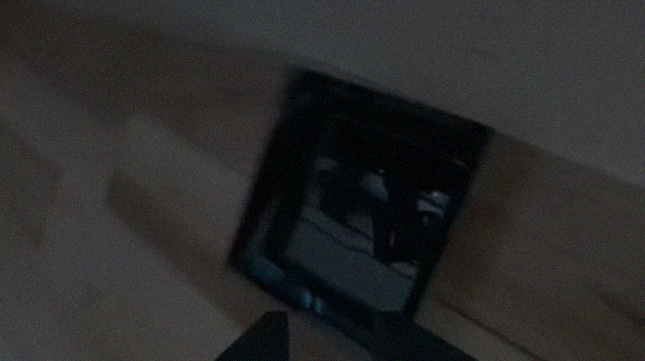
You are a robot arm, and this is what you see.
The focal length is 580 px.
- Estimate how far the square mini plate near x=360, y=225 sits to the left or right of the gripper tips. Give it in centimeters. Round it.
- About 1 centimeter to the right, I think.
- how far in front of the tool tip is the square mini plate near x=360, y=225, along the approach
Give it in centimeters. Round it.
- 6 centimeters more.
